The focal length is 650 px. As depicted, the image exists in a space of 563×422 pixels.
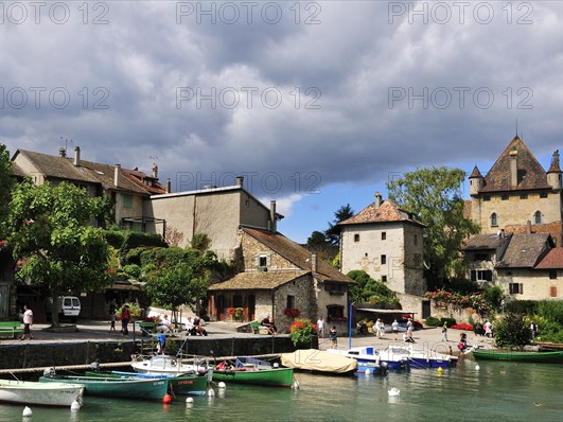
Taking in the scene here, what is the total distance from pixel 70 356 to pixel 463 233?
2134 inches

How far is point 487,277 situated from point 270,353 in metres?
42.9

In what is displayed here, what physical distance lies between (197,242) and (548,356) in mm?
30618

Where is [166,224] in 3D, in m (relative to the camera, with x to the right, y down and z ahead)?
(-11.39, 1.32, 64.53)

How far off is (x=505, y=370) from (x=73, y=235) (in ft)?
89.5

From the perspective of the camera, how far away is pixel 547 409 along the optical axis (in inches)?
1055

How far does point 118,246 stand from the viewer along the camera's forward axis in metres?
58.0

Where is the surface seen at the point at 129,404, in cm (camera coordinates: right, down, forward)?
(-594, 758, 2541)

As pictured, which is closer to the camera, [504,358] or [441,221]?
[504,358]

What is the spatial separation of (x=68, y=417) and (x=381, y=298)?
4312 cm

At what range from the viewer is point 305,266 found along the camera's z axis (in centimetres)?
5375

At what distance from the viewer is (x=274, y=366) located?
3256 centimetres

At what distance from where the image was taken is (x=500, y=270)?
2876 inches

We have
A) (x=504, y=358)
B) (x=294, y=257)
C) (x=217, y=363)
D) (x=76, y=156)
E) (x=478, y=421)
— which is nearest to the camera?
(x=478, y=421)

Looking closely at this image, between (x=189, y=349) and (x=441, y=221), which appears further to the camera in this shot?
(x=441, y=221)

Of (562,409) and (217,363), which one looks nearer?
(562,409)

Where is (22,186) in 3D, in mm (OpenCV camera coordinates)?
(-14475, -1393, 36277)

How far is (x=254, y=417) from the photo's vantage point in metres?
23.4

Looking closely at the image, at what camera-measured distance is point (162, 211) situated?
6535cm

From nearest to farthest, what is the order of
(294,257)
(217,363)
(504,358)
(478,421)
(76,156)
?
(478,421) < (217,363) < (504,358) < (294,257) < (76,156)

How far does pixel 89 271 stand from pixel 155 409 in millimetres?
12952

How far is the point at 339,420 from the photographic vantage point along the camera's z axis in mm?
23208

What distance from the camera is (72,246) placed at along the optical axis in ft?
118
